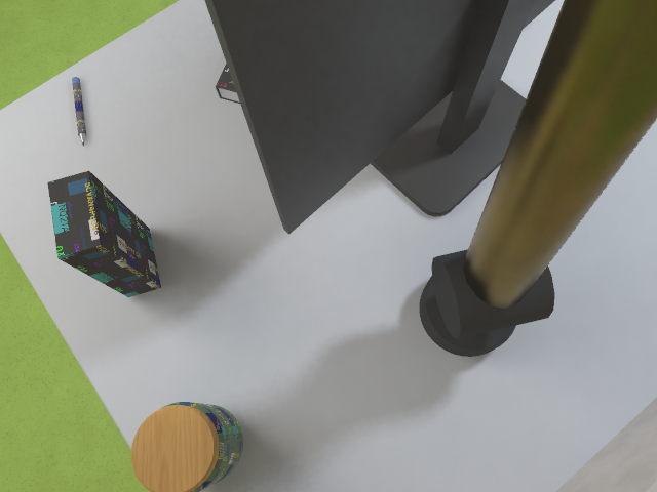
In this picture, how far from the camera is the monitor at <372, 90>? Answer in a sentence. Relative to the camera, the monitor at <372, 90> sits at a depth of 0.435 metres.
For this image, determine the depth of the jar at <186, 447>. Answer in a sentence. Along the camera's viewing axis, the jar at <186, 447> is 0.481 metres out.
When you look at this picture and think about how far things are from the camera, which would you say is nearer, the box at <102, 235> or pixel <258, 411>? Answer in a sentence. The box at <102, 235> and pixel <258, 411> differ in depth, and the closer of them is the box at <102, 235>.
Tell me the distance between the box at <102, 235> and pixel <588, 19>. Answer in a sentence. The vector from the box at <102, 235> to pixel <588, 19> has a length of 0.447 metres.
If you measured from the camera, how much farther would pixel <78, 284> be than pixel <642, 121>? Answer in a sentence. The front-to-back separation from pixel <642, 121> back to pixel <78, 284> is 0.411 metres.
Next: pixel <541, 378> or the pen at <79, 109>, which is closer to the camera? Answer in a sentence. In the depth comparison of pixel <541, 378> and the pen at <79, 109>, the closer one is pixel <541, 378>.
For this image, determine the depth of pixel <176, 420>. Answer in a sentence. The camera sees pixel <176, 420> at a depth of 0.488 metres.
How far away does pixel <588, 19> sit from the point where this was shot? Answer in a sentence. The scene depth at pixel <588, 19> is 0.217 metres.
